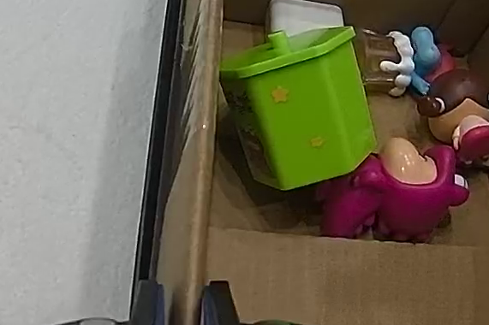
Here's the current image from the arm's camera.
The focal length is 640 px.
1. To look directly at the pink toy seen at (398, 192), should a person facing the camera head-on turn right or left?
left
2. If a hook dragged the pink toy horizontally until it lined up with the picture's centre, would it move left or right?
left
